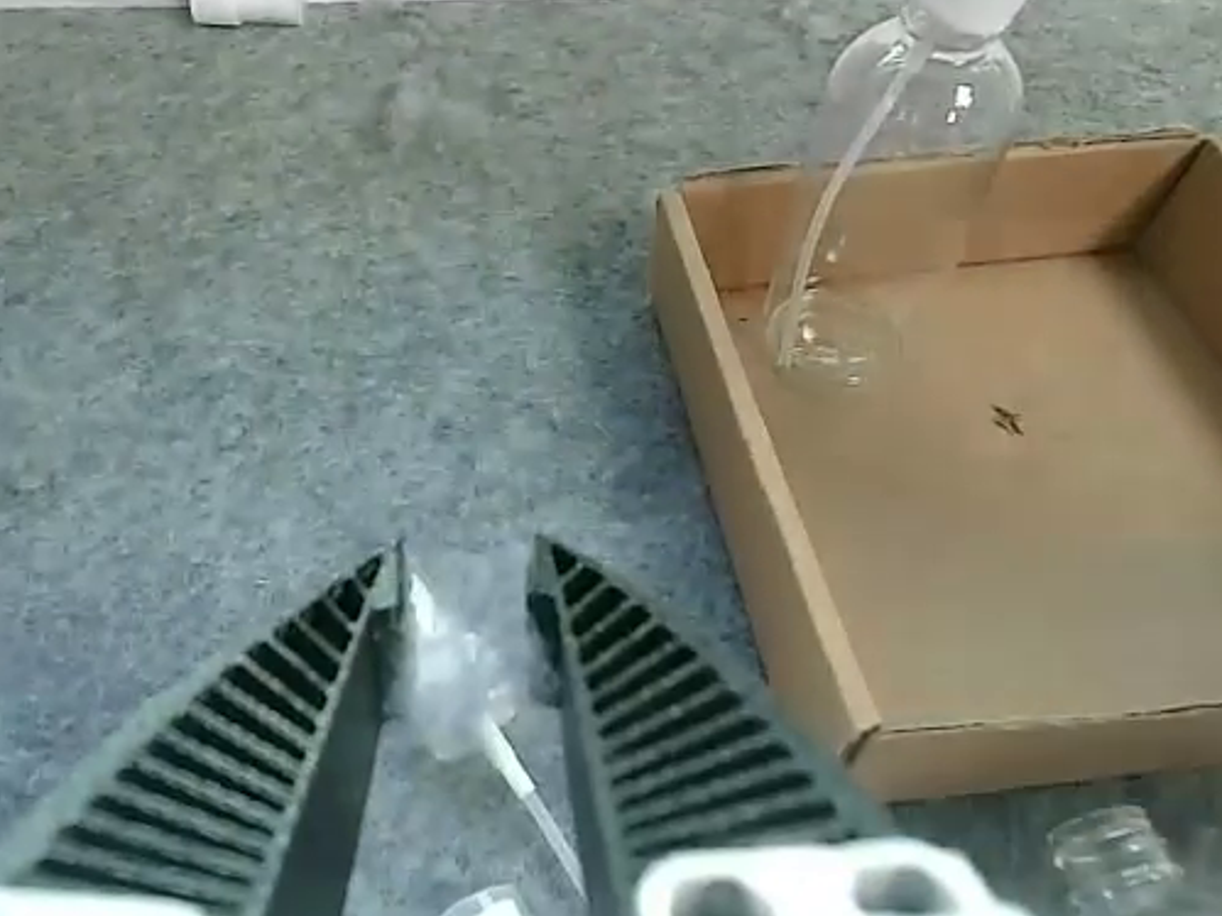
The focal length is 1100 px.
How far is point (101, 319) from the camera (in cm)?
32.2
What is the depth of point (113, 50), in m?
0.404
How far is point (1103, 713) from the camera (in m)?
0.204
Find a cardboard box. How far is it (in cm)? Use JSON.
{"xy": [995, 466], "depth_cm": 28.2}
